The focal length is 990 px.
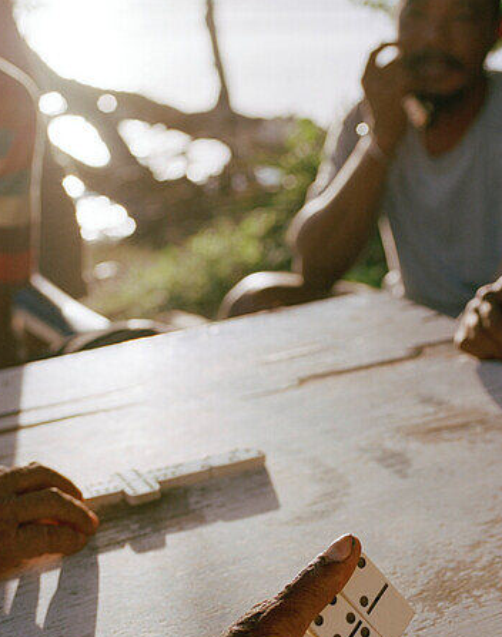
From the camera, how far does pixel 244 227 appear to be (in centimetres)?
645

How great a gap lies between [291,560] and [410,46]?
87.4 inches

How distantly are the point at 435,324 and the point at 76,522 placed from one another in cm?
116

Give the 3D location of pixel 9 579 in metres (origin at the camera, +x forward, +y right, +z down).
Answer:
(1.47, -0.34, 0.36)

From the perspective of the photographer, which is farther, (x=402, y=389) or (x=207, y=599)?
(x=402, y=389)

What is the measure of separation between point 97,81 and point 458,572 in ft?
17.8

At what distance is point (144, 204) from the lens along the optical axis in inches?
285

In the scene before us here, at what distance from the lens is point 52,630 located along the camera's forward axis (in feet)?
4.38

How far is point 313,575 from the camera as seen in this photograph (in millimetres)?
1127

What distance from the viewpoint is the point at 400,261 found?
11.3ft

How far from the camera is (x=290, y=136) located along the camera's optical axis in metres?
6.84

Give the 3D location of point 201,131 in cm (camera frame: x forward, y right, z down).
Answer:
(688, -34, -132)

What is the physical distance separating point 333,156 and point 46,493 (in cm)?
243

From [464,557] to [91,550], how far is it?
546 mm

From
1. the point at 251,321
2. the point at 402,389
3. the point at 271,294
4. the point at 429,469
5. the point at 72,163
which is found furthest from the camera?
the point at 72,163

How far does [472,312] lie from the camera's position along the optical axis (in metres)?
2.18

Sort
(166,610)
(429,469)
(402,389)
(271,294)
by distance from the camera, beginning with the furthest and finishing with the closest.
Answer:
(271,294) → (402,389) → (429,469) → (166,610)

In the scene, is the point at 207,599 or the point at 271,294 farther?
the point at 271,294

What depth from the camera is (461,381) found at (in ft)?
6.66

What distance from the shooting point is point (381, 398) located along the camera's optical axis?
6.47ft

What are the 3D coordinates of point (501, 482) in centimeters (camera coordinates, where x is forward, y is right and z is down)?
(160, 40, 26)

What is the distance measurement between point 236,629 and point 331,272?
2.51 metres

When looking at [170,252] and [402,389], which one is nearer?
[402,389]
